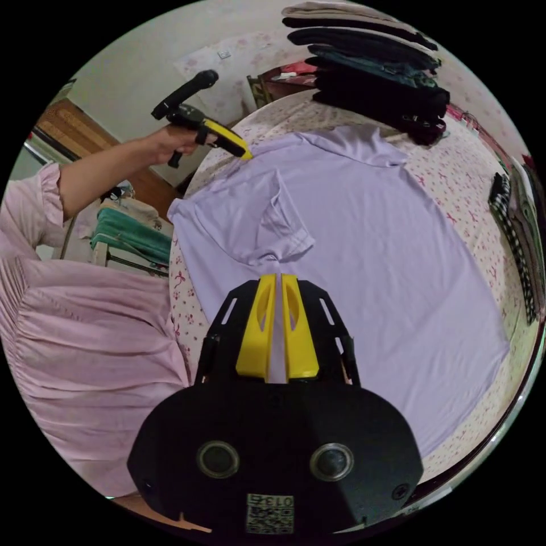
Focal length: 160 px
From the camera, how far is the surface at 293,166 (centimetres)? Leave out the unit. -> 32.1
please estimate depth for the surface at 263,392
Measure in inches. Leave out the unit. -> 1.9
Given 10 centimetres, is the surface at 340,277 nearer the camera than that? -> No.
